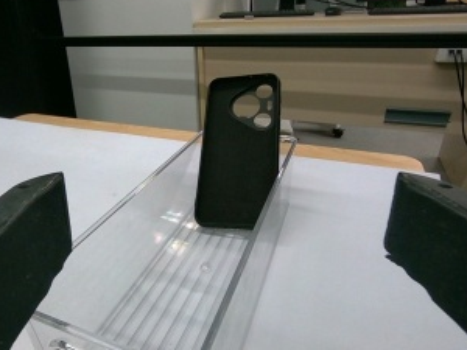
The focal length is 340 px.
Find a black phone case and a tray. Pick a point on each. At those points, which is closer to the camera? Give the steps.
Black phone case: at (237, 153), depth ≈ 34.0 cm
Tray: at (179, 263), depth ≈ 28.1 cm
Comparison: 28.1 < 34.0
Closer to the camera: tray
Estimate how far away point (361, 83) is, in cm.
133.0
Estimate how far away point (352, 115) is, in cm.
140.2
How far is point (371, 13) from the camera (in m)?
1.402
